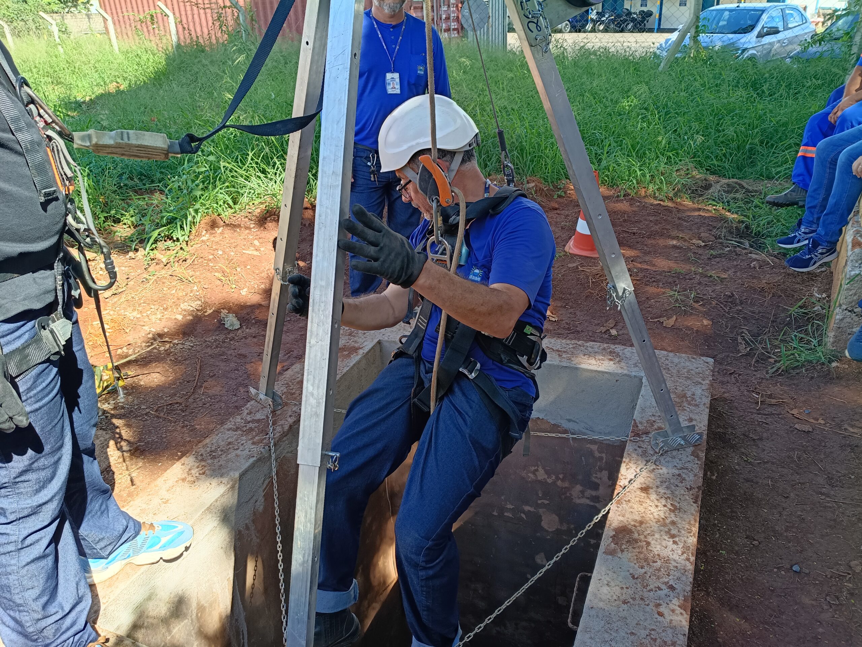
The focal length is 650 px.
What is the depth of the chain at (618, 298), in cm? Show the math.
Edges: (607, 282), (607, 310)
True size across the line of sight ≈ 8.3 cm
Size in the image = 310 - 282 = 28 px
Depth = focal length · true size / size in the image = 650 · 8.3 / 28 = 192.7 cm
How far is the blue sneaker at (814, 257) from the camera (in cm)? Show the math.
Edges: (789, 267), (835, 246)
True size across the line of sight ≈ 28.1 cm
Size in the image = √((835 - 789)² + (267 - 246)²) = 51 px
Depth = focal length · true size / size in the image = 650 · 28.1 / 51 = 358.1 cm
